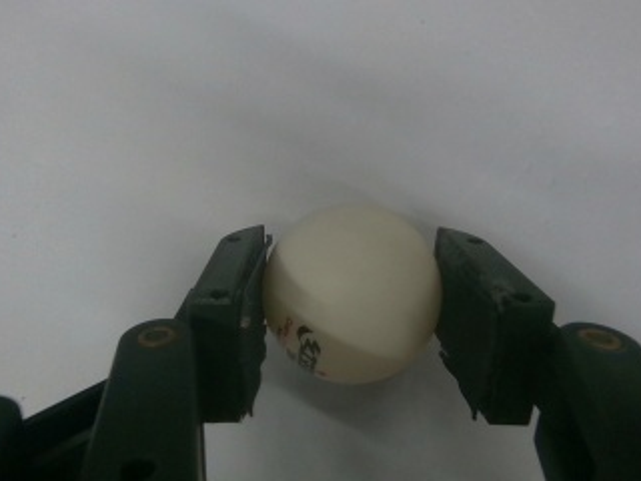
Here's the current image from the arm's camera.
<question>Between the spot at pixel (347, 257) and the spot at pixel (531, 41), which is further from where the shot was taken?
1) the spot at pixel (531, 41) 2) the spot at pixel (347, 257)</question>
<answer>1</answer>
<question>Need the farther of the ball @ (351, 295) and the spot at pixel (141, 43) from the camera.
1) the ball @ (351, 295) 2) the spot at pixel (141, 43)</question>
<answer>2</answer>
<question>At what distance from the camera does the spot at pixel (71, 359) appear?
1) 11.3 cm 2) 20.5 cm 3) 66.7 cm 4) 36.9 cm</question>
<answer>1</answer>
<question>the depth at the spot at pixel (325, 395)?
1) 2.0 cm 2) 11.5 cm 3) 3.5 cm 4) 6.4 cm</question>
<answer>2</answer>
<question>how far away is the spot at pixel (73, 33) from the camera in this shot
1) 4.5 cm 2) 13.5 cm 3) 2.6 cm 4) 7.8 cm</question>
<answer>2</answer>
<question>depth of the spot at pixel (105, 323)
1) 19.8 cm 2) 6.8 cm 3) 11.6 cm 4) 33.8 cm</question>
<answer>3</answer>
